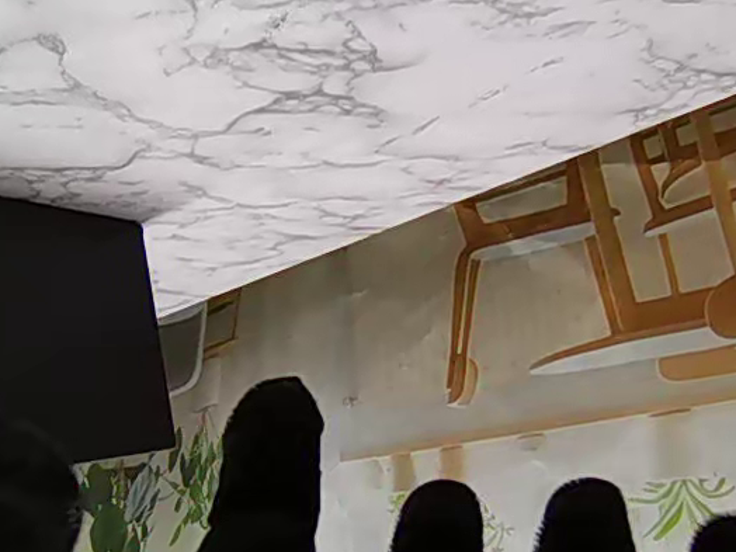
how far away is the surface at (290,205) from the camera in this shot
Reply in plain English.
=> 52.1 centimetres.
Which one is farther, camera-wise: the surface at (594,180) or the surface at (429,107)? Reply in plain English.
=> The surface at (594,180) lies farther out.
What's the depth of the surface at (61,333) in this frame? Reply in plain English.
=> Estimated at 43.2 centimetres.
